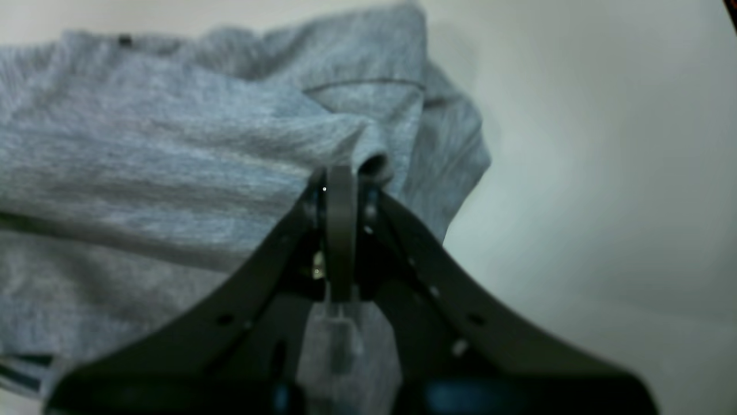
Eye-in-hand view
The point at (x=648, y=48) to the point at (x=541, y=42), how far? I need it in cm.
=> About 7.9 cm
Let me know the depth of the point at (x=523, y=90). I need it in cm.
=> About 17.9 cm
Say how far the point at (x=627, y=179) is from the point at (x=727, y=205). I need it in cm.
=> About 7.8 cm
